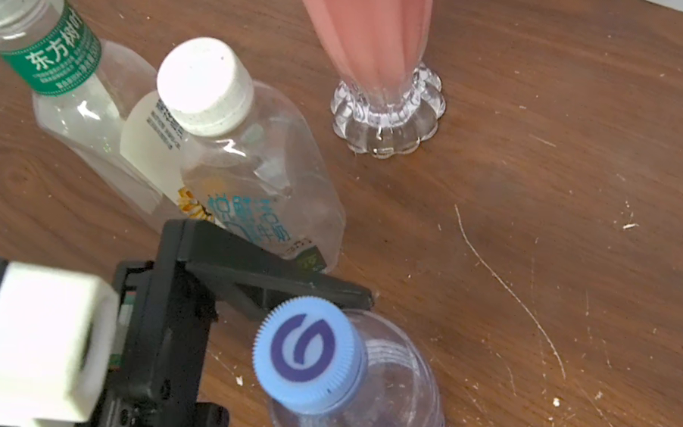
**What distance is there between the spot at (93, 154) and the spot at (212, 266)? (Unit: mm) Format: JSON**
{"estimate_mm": 136}

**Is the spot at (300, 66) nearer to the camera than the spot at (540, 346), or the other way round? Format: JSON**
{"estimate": "spot at (540, 346)"}

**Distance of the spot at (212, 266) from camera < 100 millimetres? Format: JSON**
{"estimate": false}

